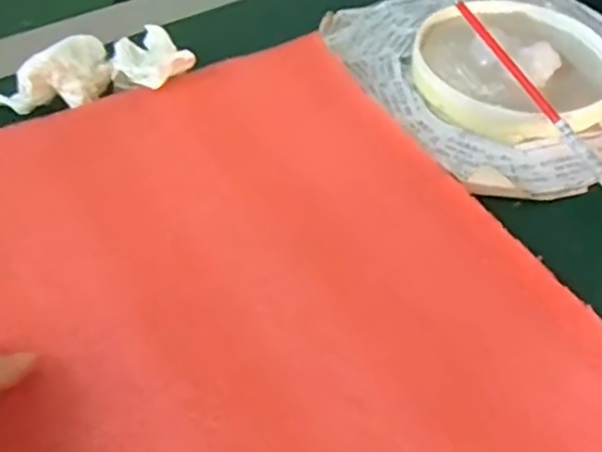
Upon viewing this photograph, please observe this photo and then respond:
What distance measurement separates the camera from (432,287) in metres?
0.284

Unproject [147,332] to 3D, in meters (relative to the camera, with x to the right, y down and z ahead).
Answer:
(-0.063, 0.044, 0.267)

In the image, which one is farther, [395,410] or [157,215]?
[157,215]

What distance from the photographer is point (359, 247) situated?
0.298 meters

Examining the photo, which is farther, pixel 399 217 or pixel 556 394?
pixel 399 217

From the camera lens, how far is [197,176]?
325 mm

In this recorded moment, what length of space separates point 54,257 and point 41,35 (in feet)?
0.693

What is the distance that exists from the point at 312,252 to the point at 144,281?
76mm

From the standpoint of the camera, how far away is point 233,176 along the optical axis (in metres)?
0.324

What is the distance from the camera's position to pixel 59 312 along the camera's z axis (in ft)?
0.890

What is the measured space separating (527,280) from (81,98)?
0.254 m

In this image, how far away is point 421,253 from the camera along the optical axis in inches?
11.67

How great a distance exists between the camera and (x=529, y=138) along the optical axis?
14.04 inches

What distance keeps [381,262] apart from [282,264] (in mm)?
44

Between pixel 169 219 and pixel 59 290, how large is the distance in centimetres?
5.9

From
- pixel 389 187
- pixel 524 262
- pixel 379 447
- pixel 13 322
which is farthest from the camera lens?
pixel 389 187

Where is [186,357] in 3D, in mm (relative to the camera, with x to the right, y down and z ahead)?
(-46, 53, 260)

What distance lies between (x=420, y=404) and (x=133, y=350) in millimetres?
115

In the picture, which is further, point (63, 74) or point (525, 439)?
point (63, 74)

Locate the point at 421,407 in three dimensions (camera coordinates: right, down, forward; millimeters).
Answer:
(46, 69, 247)

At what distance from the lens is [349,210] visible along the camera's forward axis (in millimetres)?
312

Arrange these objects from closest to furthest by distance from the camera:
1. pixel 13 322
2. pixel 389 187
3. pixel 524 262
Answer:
pixel 13 322 → pixel 524 262 → pixel 389 187

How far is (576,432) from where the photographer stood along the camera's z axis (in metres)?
0.243
